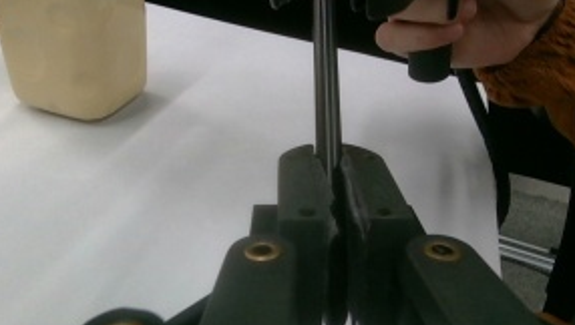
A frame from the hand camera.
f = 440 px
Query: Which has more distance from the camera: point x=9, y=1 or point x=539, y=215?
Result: point x=539, y=215
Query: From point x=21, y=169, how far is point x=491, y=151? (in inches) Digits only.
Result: 14.2
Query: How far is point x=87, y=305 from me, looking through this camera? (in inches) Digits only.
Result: 8.0
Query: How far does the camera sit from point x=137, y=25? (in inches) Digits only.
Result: 12.9
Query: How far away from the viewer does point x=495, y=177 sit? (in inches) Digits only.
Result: 14.2
